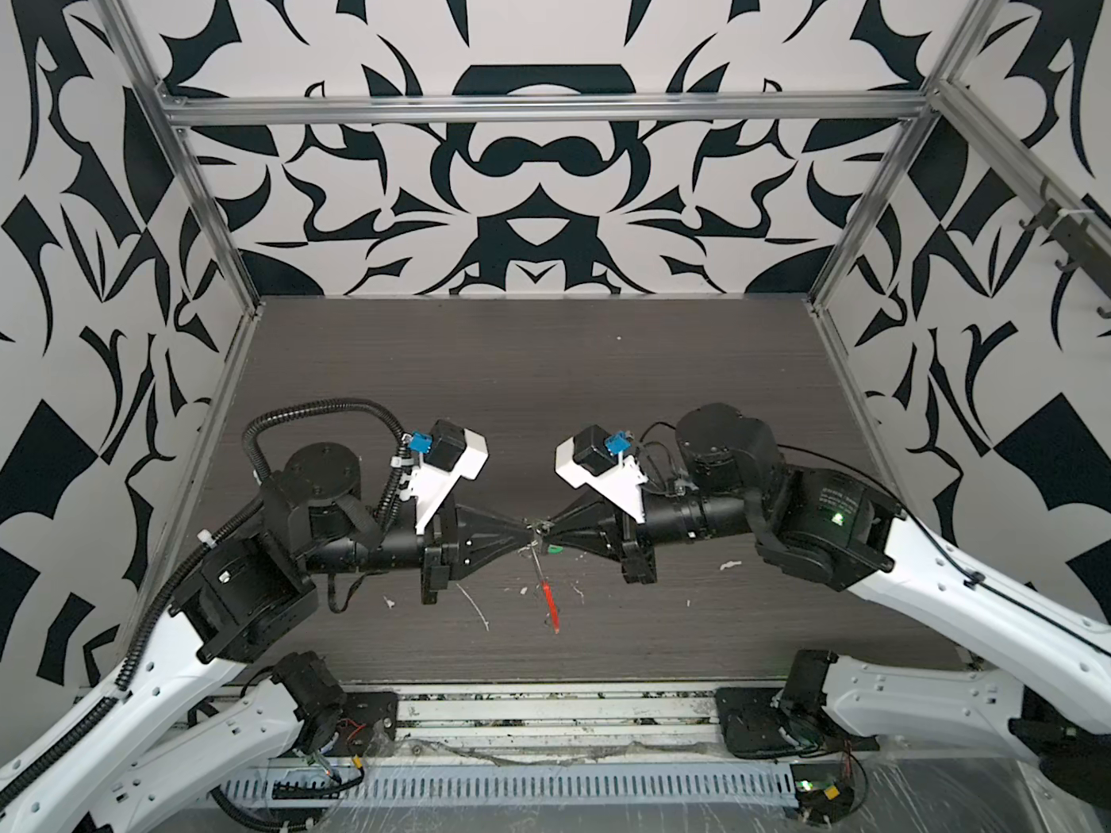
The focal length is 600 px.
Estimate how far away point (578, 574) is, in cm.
87.5
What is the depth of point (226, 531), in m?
0.497
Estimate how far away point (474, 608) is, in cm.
84.8
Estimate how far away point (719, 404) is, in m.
0.488
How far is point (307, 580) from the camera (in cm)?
47.6
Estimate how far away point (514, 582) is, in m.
0.868
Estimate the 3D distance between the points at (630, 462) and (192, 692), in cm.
38.3
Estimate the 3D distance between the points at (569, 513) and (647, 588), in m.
0.372
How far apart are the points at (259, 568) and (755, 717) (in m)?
0.642
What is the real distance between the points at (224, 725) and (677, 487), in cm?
48.9
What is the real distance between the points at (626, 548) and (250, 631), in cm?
29.9
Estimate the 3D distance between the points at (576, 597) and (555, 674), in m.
0.105
